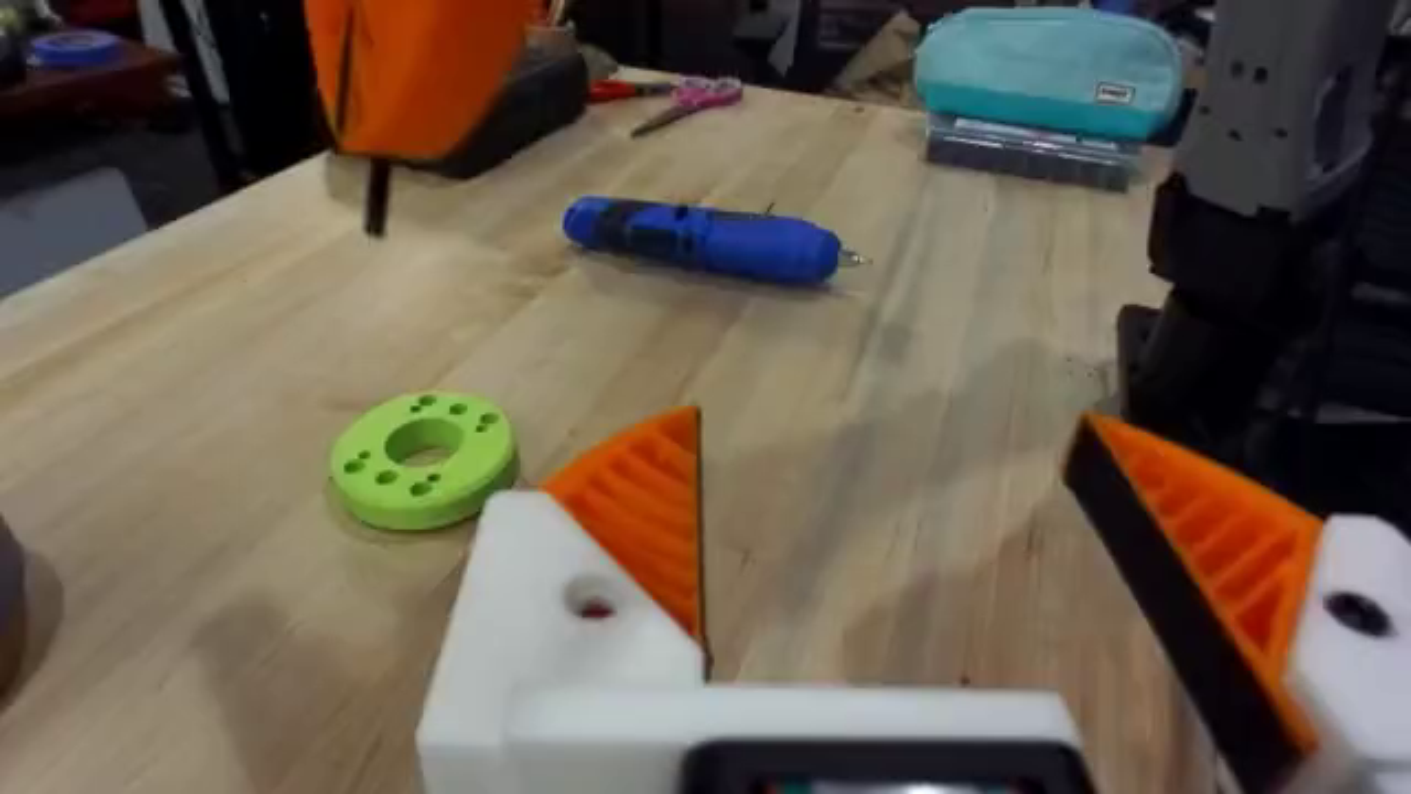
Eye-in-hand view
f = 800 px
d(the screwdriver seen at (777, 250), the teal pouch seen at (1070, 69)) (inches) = 15
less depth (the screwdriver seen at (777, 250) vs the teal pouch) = screwdriver
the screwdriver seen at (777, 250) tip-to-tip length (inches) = 9
